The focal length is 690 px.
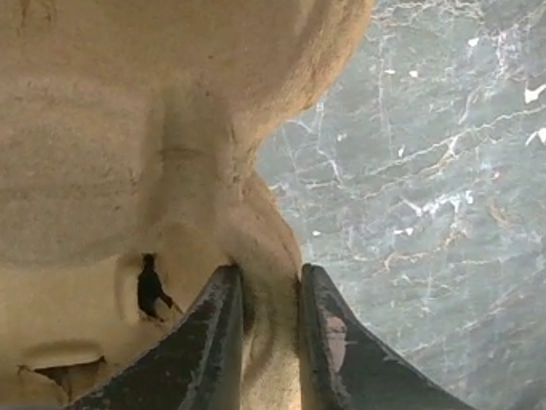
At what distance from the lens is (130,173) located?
0.385 feet

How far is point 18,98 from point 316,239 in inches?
7.08

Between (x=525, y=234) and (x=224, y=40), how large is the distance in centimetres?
26.1

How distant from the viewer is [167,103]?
0.116 m

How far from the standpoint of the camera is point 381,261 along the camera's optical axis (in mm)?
300

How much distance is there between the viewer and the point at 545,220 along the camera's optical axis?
0.336 m

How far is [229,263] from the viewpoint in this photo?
5.29 inches

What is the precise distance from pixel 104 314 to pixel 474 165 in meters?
0.193

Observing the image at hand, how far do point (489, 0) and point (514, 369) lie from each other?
9.56 inches

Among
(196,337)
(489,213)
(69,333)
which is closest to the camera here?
(196,337)

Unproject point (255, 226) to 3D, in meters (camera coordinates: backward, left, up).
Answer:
(-0.130, 0.003, -0.004)

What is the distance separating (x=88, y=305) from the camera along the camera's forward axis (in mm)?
145

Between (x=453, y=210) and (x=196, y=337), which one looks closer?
(x=196, y=337)

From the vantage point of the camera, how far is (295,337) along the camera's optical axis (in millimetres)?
142

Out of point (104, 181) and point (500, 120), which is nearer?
point (104, 181)

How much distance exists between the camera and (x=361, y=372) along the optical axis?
0.088 meters

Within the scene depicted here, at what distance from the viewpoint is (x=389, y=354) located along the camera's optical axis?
3.73 inches

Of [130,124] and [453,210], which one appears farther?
[453,210]

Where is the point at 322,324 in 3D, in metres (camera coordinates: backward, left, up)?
(-0.106, -0.008, -0.018)

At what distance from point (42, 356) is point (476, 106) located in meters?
0.193

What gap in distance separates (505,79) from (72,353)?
0.652ft

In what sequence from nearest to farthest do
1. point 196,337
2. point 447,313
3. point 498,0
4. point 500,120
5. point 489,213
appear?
point 196,337
point 498,0
point 500,120
point 489,213
point 447,313

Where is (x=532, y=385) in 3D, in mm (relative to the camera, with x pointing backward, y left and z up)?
(-429, -161, -111)
